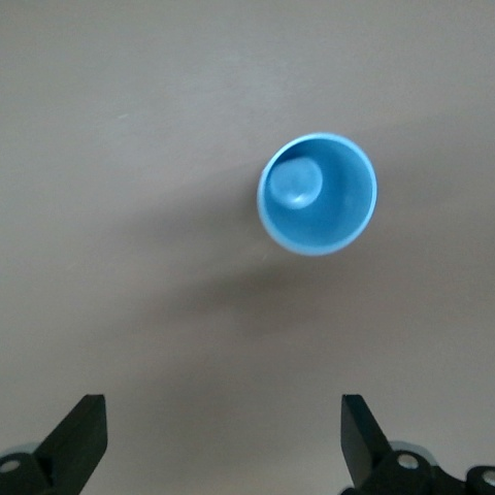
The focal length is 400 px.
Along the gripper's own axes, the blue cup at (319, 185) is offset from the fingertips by 2.9 inches right, 4.2 inches up and 8.5 inches forward.
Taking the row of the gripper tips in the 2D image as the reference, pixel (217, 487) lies below it.
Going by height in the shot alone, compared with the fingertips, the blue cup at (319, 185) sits higher.
